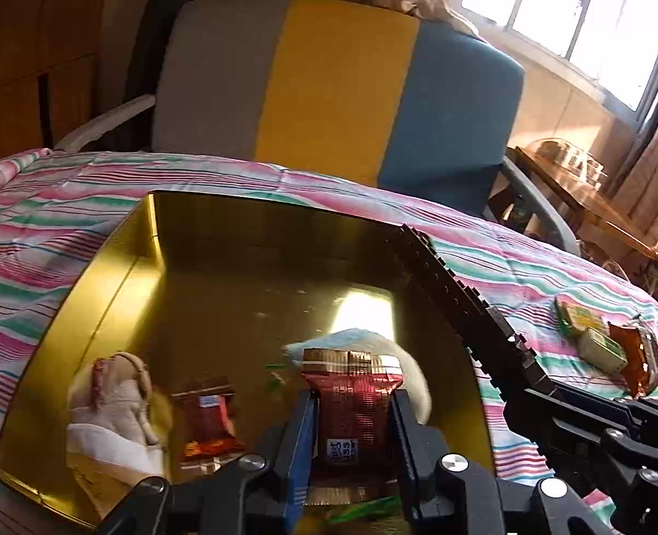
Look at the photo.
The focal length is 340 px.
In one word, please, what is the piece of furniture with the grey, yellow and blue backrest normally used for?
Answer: Sitting
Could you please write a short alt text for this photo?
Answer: A black robotic gripper holds a shiny red packet over a gold-coloured container on a striped cloth.
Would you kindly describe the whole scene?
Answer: A shiny gold-coloured container with several items inside sits on a cloth with colourful stripes, with dark gripper parts in the foreground. Behind it is a seat with a grey, yellow and blue back. Sunlight comes through a window at the upper right, near a small wooden table.
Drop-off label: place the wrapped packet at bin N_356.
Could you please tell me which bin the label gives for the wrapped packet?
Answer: Bin N_356
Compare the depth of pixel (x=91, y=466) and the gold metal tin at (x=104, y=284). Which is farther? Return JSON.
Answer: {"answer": "gold metal tin at (x=104, y=284)"}
